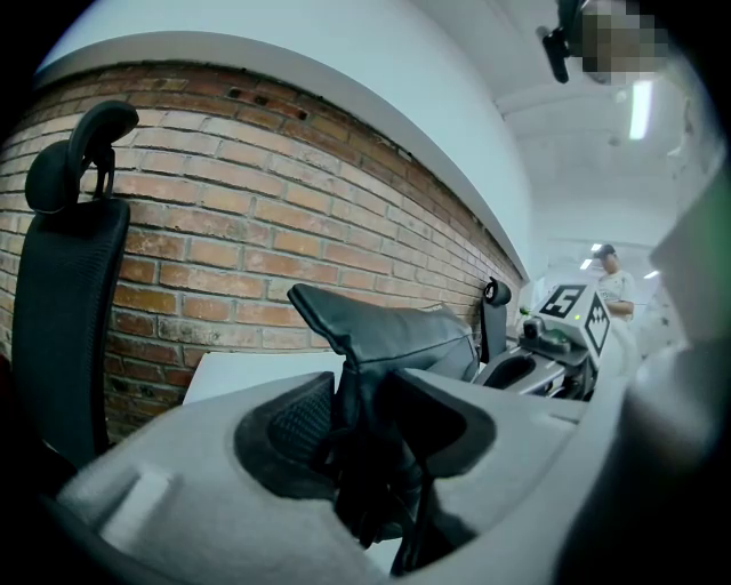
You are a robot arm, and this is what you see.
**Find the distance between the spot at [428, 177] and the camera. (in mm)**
~607 mm

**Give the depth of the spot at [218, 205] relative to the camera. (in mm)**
~278 mm

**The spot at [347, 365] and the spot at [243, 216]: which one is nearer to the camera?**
the spot at [347, 365]

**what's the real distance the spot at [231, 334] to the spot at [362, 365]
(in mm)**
~385 mm

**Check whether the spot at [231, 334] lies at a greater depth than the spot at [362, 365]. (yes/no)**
yes

